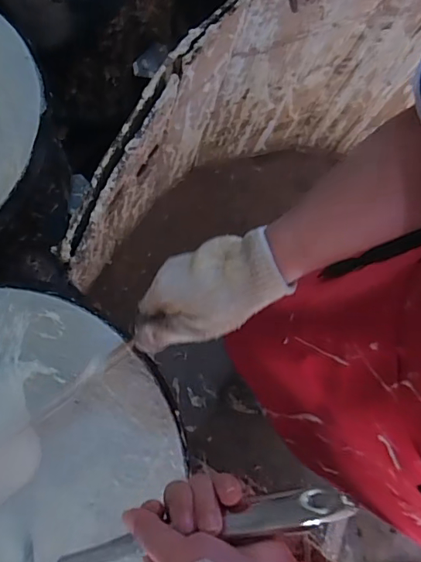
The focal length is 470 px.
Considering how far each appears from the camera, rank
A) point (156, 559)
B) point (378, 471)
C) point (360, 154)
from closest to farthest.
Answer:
point (156, 559) → point (360, 154) → point (378, 471)

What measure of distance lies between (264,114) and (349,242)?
2.964 feet

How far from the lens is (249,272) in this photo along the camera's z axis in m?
0.399

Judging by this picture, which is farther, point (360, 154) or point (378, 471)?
point (378, 471)

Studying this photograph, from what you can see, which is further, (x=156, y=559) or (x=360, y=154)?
(x=360, y=154)

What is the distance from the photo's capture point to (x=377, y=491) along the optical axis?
56.5 cm

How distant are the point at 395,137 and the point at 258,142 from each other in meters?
1.063

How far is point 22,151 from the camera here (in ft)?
1.673

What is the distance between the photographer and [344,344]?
1.680ft

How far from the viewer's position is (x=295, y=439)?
74.6 centimetres

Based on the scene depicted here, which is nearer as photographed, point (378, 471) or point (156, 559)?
point (156, 559)

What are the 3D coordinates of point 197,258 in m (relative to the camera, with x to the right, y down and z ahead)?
(-0.015, -0.023, 0.419)

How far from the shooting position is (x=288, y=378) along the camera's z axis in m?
0.665

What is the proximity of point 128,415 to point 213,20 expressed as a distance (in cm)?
55.6

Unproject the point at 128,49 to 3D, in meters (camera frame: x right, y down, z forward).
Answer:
(-0.152, -0.430, 0.816)

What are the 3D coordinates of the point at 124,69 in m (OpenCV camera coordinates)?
(-0.168, -0.412, 0.857)

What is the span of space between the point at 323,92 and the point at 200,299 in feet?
3.256

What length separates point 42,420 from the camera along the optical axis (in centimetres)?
45.6

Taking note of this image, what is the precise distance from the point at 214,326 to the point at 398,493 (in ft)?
0.869

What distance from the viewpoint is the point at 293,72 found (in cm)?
104.2

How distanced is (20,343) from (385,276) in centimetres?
37.1

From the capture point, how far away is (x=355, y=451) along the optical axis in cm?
56.4

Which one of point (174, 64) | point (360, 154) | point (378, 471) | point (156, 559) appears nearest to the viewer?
point (156, 559)
